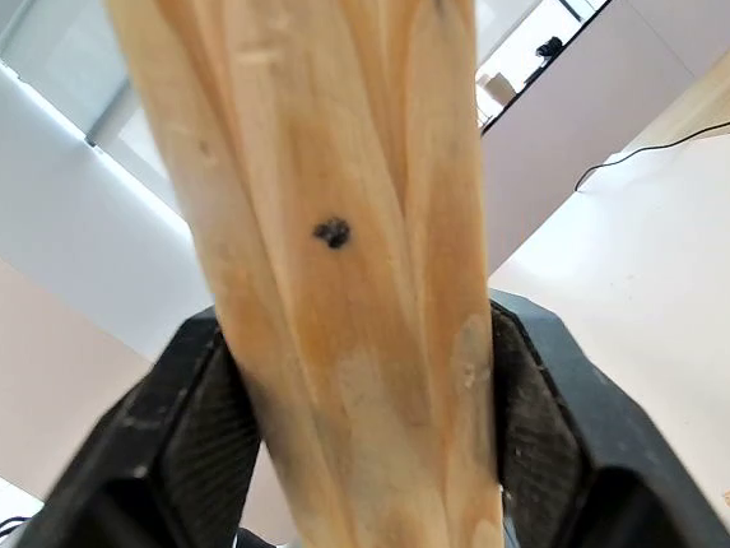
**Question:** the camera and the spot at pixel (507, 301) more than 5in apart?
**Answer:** no

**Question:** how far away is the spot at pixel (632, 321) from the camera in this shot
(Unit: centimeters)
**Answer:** ~45.0cm

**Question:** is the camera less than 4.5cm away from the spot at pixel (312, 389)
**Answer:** no

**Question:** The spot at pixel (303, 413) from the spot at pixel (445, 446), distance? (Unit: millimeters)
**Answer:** ~26mm

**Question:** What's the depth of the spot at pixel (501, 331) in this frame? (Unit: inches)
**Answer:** ~2.7in

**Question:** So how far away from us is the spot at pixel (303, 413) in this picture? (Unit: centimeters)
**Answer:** ~6.6cm

